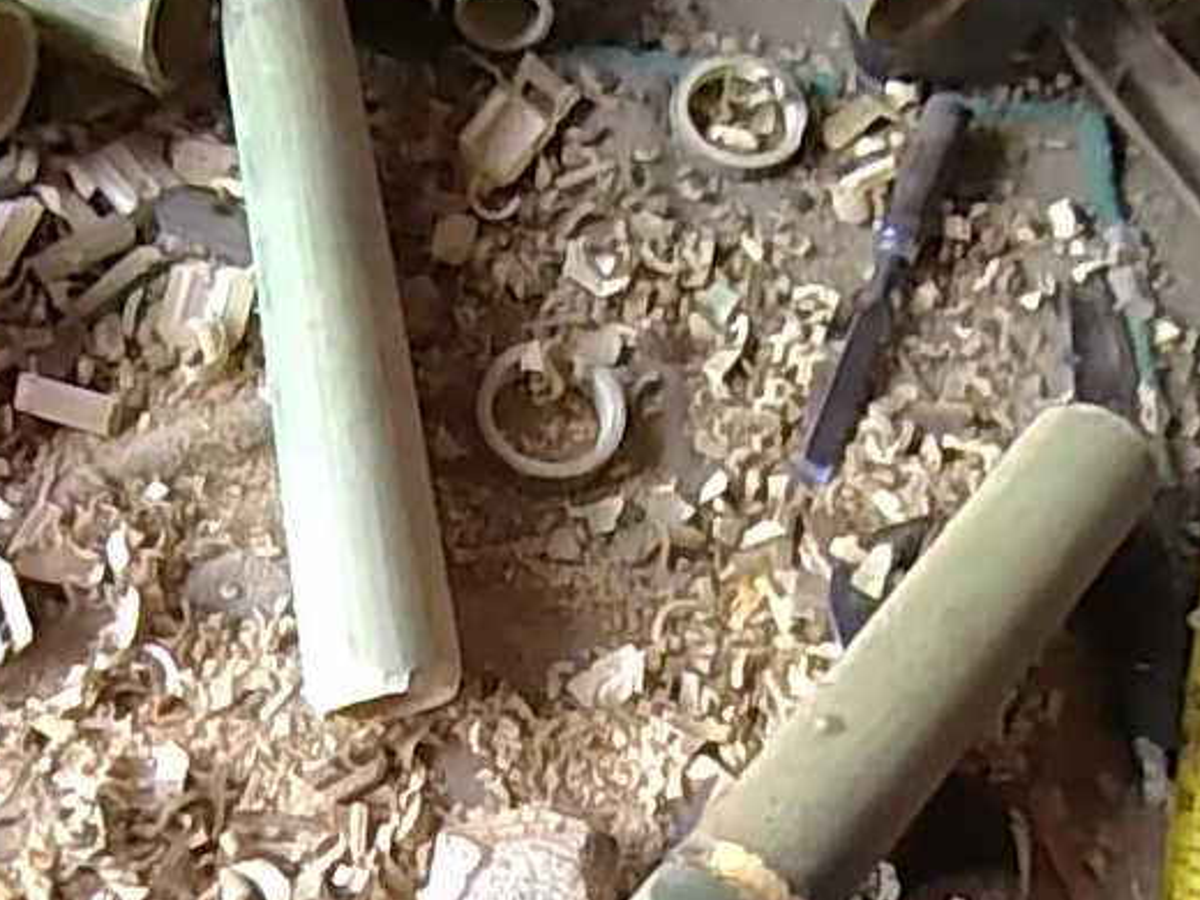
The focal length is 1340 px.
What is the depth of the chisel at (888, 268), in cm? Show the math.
Edge pixels: (953, 92), (814, 486)
Real size ~ 21.4 cm
Apparent size = sqrt((953 - 814)**2 + (486 - 92)**2) = 418 px
Distance = focal length * real size / apparent size = 1340 * 21.4 / 418 = 68.6 cm
